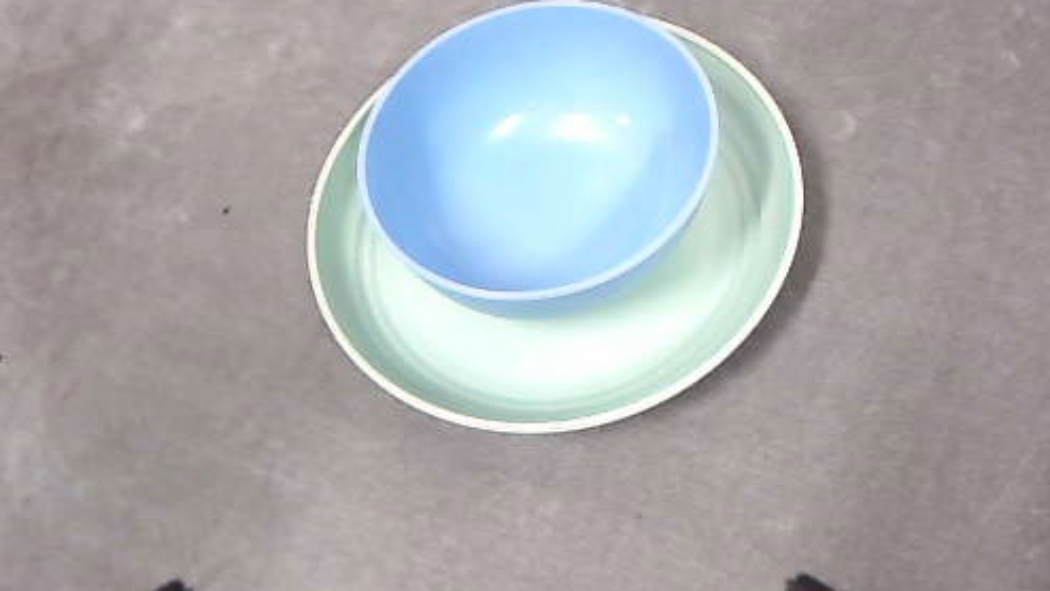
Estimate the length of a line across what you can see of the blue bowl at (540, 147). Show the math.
Actual size ≈ 13.5 cm
Edges: (391, 244), (692, 55)
Size in the image = √((692 − 391)² + (244 − 55)²) = 355 px
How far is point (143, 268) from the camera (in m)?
0.444
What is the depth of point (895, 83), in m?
0.408
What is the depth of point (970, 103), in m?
0.397
